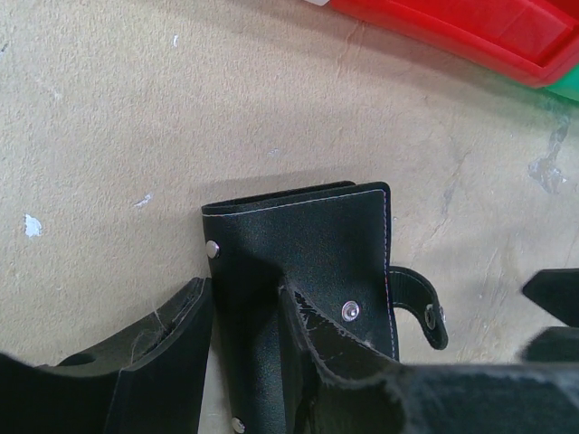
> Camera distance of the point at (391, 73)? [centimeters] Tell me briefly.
The point at (391, 73) is at a depth of 18.3 centimeters.
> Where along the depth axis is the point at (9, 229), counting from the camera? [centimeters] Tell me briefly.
From the lens, the point at (9, 229) is about 11.9 centimeters away.
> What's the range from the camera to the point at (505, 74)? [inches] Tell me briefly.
The point at (505, 74) lies at roughly 7.1 inches from the camera.
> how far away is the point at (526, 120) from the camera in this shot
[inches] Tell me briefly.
In this image, the depth of the point at (526, 120) is roughly 9.1 inches.
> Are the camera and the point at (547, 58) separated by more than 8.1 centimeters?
yes
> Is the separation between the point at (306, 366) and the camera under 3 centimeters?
no
